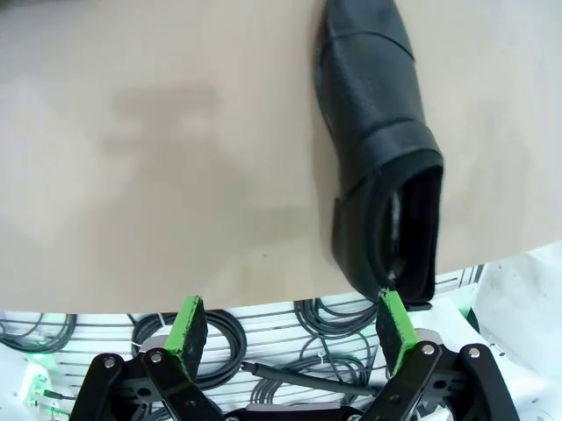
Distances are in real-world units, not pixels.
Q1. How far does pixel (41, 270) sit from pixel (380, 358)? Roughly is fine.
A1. Approx. 58 cm.

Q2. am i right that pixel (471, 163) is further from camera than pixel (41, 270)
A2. Yep.

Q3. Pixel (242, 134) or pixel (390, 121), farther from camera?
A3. Pixel (242, 134).

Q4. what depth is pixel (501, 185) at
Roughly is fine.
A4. Approx. 33 cm.

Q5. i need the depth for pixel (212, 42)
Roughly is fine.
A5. Approx. 21 cm.

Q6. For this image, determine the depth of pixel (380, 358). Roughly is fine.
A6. Approx. 56 cm.

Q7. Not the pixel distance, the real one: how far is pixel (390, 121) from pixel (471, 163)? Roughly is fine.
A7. Approx. 18 cm.

